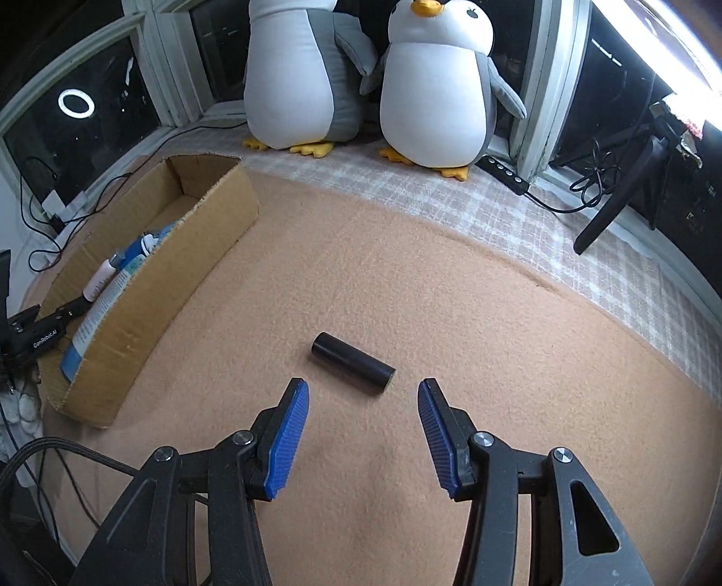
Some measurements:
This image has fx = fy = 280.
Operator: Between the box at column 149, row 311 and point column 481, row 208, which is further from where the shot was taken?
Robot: point column 481, row 208
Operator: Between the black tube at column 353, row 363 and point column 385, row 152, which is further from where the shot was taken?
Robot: point column 385, row 152
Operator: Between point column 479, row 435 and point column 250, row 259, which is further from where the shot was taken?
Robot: point column 250, row 259
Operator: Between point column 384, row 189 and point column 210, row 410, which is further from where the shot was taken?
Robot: point column 384, row 189
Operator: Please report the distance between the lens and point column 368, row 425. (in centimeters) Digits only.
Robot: 15.9
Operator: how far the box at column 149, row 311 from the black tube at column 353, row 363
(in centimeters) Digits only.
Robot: 15.9
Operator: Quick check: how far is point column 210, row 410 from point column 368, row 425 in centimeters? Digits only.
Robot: 10.9
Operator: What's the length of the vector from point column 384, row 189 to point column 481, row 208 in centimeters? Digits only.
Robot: 10.1
